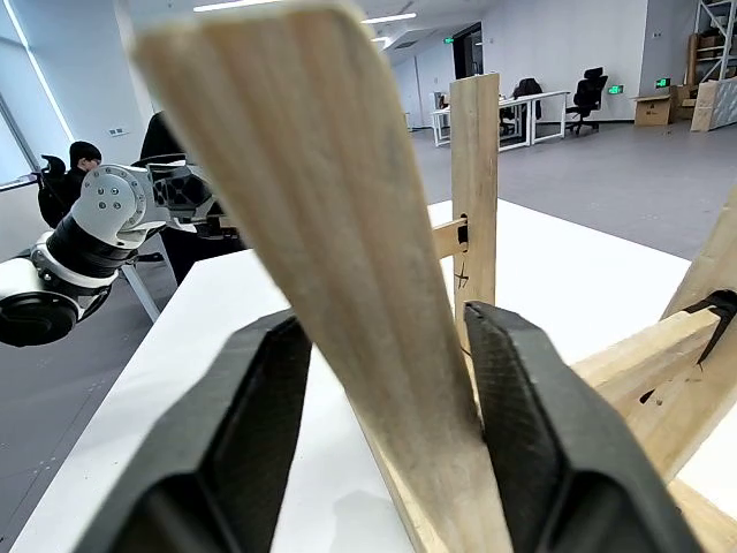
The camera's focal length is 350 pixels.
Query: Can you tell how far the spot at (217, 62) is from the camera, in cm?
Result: Estimated at 4.8 cm.
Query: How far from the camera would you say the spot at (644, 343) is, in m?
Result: I'd say 0.120 m.
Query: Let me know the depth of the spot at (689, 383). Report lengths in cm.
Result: Its depth is about 14.5 cm.
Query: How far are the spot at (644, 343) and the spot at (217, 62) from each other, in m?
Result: Looks like 0.142 m.
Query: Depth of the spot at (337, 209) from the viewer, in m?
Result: Looks like 0.061 m.
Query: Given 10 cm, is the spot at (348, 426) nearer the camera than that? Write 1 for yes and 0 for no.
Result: 0
